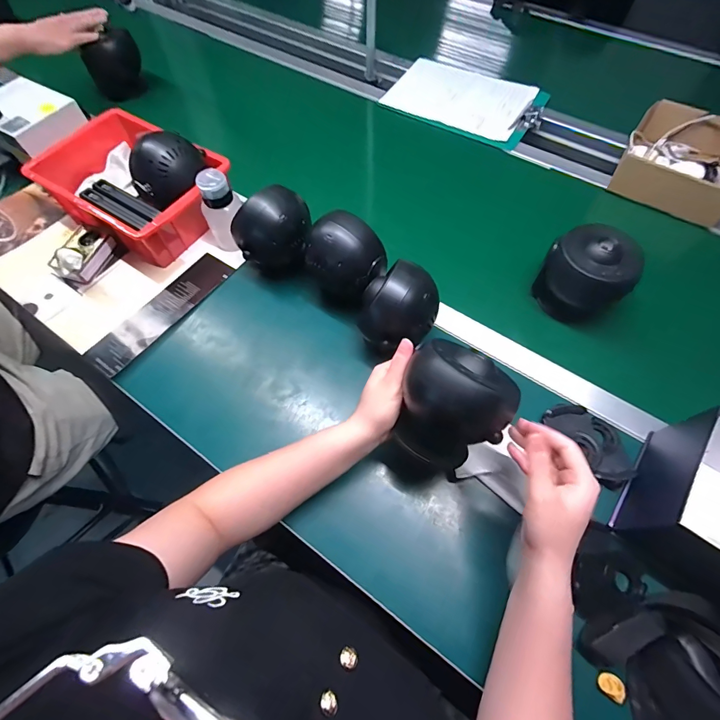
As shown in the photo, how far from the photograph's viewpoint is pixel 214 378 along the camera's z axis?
54.1 centimetres

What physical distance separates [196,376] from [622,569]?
57.5 cm

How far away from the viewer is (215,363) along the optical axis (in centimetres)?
55.0

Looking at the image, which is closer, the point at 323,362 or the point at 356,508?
the point at 356,508

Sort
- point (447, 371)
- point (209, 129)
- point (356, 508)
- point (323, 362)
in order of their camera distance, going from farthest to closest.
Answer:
point (209, 129) > point (323, 362) > point (356, 508) > point (447, 371)

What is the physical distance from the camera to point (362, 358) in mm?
552

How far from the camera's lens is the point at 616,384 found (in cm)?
102.6

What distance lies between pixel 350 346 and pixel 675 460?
15.80 inches

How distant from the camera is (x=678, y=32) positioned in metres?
1.50

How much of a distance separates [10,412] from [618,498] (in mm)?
832

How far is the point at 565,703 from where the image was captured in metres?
0.32

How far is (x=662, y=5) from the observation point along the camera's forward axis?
1.48 m

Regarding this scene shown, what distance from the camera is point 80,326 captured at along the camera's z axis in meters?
0.57

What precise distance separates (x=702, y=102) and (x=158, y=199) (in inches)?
52.46

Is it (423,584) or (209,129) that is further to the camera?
(209,129)

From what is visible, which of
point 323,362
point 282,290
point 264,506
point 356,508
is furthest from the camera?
point 282,290

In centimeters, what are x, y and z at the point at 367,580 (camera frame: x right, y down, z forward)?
(0.9, 25.6, 44.0)

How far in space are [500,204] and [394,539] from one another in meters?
0.68

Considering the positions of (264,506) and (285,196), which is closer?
(264,506)

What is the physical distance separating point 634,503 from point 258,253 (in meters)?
0.58

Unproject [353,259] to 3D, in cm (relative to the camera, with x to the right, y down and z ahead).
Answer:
(-0.9, -13.2, 49.9)

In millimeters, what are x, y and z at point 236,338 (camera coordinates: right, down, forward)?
(-186, -33, 572)

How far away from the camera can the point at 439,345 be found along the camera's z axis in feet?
1.25
